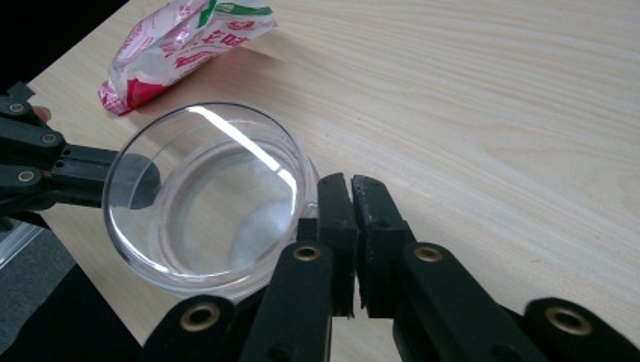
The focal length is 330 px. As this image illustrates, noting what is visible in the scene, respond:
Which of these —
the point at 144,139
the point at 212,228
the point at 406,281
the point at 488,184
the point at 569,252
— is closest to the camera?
the point at 406,281

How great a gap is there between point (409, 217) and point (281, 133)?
111 millimetres

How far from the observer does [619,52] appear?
237 mm

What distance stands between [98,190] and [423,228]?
0.580ft

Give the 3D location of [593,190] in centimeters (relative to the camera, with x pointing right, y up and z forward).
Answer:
(16.6, -0.6, 19.6)

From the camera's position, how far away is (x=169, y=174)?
0.489 ft

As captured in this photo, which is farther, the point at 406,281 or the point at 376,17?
the point at 376,17

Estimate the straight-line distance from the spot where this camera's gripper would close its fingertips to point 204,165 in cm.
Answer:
7.8

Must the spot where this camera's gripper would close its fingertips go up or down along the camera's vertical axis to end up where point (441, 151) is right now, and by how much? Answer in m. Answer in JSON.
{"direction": "up", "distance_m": 0.027}

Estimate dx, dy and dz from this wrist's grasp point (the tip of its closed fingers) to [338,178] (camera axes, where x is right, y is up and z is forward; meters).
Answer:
(-0.002, 0.007, -0.004)

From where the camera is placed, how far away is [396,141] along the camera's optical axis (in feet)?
0.801

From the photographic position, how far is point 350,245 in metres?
0.076

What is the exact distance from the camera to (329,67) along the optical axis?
0.297m

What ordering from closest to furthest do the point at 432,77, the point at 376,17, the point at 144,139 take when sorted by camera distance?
the point at 144,139, the point at 432,77, the point at 376,17

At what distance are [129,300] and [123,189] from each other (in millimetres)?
145

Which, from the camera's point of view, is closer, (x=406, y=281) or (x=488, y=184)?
(x=406, y=281)

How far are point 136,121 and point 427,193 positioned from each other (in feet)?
0.930

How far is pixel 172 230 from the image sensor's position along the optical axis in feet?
0.452

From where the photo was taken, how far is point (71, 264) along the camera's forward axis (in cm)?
101.9

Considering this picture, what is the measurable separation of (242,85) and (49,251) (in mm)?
1151

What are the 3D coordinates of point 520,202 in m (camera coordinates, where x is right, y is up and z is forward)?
(0.125, -0.014, 0.203)

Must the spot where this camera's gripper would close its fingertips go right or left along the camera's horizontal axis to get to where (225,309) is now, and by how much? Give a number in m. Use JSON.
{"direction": "left", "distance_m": 0.025}

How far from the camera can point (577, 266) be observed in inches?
7.08

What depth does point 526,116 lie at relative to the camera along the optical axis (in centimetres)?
22.9

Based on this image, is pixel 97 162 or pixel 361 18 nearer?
pixel 97 162

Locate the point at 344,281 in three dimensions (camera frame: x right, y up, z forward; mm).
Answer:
(6, -24, 77)

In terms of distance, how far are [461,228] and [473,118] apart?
0.086m
